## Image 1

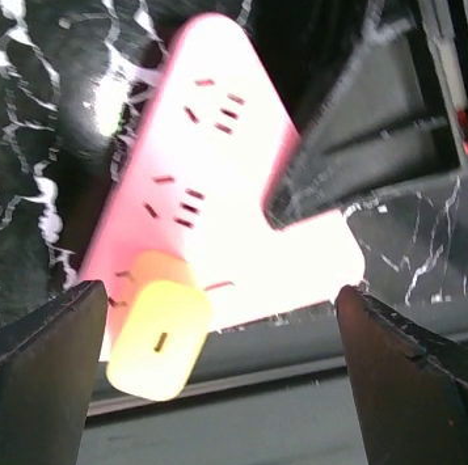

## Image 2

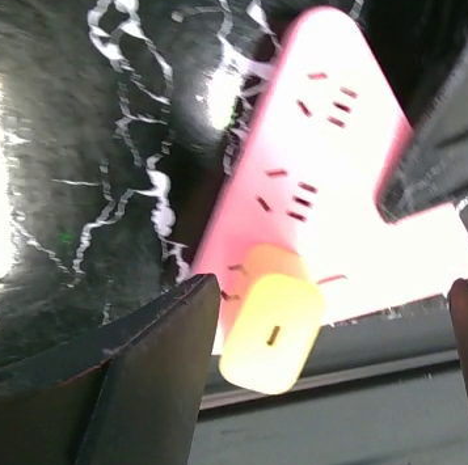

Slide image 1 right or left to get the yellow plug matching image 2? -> right
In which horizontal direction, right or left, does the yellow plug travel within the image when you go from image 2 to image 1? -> left
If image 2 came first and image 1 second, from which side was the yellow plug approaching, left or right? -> right
